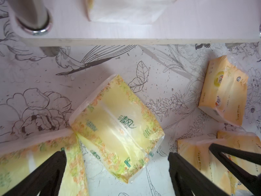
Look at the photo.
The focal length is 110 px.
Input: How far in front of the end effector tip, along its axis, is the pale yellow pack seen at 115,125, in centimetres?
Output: The along-axis distance from the fingertips to the pale yellow pack seen at 115,125 works out to 6.3 centimetres.
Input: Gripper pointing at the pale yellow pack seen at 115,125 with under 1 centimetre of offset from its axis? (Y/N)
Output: N
